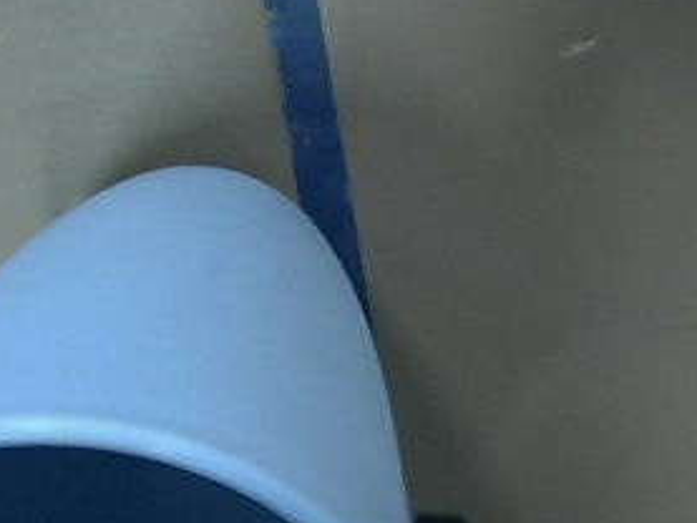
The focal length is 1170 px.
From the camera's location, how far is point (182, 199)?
189 mm

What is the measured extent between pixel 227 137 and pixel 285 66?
0.057ft

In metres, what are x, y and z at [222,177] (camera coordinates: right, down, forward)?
(-0.023, -0.016, 0.214)

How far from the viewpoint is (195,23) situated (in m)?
0.21

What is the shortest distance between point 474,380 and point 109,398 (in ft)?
0.41

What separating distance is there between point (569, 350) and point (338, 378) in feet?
0.30

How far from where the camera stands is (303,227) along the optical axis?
21.2 centimetres

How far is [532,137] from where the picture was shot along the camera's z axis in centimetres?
22.0

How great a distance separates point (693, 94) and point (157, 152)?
101 millimetres

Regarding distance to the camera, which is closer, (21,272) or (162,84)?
(21,272)

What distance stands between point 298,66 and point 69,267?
0.247 ft

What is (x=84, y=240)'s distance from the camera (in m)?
0.17

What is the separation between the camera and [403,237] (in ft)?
0.74

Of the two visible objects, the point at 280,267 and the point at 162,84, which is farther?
the point at 162,84

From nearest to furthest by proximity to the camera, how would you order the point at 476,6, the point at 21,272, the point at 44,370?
the point at 44,370
the point at 21,272
the point at 476,6

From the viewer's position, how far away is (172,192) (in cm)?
19.6

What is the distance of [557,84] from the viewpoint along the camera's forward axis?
21.7 centimetres

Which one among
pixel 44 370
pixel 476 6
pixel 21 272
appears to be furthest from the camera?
pixel 476 6

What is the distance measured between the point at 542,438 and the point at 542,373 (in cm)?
1.4

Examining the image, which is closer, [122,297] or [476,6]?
[122,297]

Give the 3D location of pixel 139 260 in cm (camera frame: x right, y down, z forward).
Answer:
(-2.8, 0.0, 15.7)

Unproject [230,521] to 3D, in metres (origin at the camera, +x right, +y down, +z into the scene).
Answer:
(-0.020, 0.043, 0.196)

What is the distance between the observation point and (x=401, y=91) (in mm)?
217
